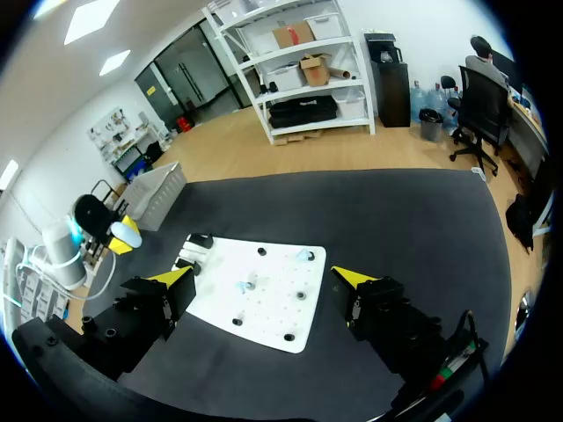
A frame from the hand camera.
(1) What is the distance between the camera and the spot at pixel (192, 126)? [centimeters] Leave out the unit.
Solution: 398.2
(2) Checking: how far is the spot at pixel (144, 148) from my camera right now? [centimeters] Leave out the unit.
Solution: 347.1
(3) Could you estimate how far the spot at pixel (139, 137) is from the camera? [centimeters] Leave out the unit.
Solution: 317.0
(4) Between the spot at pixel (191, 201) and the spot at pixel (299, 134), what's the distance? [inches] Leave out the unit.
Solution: 67.8
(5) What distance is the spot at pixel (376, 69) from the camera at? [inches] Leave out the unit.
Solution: 46.3
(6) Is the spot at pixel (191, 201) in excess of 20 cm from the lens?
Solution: yep
